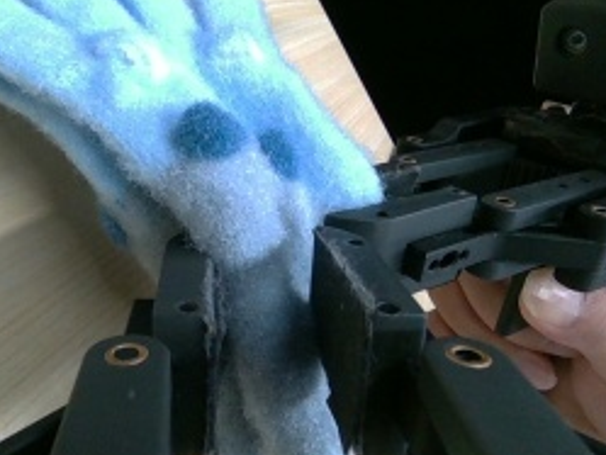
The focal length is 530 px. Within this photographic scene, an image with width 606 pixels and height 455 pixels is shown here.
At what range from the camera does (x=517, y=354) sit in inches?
7.72

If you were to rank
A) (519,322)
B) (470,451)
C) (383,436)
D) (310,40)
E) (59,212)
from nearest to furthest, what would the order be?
(470,451) < (383,436) < (59,212) < (519,322) < (310,40)

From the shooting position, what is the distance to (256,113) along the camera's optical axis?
0.10 m

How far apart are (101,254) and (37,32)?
0.07 metres

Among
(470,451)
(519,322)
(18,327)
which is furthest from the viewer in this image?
(519,322)

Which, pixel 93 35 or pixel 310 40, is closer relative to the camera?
pixel 93 35

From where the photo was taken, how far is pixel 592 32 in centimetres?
17.3

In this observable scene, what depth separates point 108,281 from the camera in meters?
0.13

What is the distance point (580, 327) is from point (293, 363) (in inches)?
4.34

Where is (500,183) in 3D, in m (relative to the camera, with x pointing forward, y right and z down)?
(0.183, 0.062, -0.014)

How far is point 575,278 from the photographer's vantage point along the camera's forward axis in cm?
14.2

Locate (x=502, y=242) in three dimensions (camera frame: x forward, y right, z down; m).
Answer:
(0.136, 0.047, 0.004)

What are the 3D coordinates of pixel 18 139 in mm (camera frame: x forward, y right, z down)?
(123, -71, -22)

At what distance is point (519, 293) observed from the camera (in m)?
0.16

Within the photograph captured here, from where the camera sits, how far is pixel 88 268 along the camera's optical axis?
12.7 cm

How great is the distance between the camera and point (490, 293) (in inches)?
7.16

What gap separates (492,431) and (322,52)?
0.33 meters

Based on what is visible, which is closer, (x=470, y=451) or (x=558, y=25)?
(x=470, y=451)

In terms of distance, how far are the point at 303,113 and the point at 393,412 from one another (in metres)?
0.06

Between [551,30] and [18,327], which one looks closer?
[18,327]

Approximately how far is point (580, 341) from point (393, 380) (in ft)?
0.40

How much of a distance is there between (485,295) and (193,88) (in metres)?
0.13

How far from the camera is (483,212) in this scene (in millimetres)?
138
